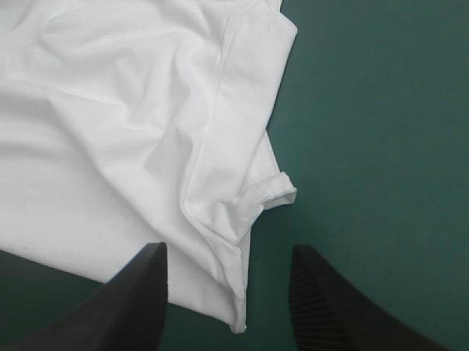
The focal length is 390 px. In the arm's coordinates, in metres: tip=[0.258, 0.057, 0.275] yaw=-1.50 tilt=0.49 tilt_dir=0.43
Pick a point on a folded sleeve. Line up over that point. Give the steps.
Folded sleeve: pixel (275, 192)
Where the gripper would land: (268, 232)
Error right in the picture ≈ 0.005 m
Error up in the picture ≈ 0.033 m
Picture right, in the arm's axes = (cos(yaw), sin(yaw)) = (cos(-1.50), sin(-1.50)) = (0.071, -0.997)
Picture up, in the arm's axes = (-sin(yaw), cos(yaw)) = (0.997, 0.071)
Move = error right × picture right + error up × picture up = 0.005 × (0.071, -0.997) + 0.033 × (0.997, 0.071) = (0.033, -0.003) m
Goal = tip + move = (0.258, 0.057) + (0.033, -0.003) = (0.291, 0.054) m
Distance to move = √(0.033² + (-0.003)²) = 0.033 m
Lined up already (within 0.02 m)? 0.033 ≥ 0.02, so no
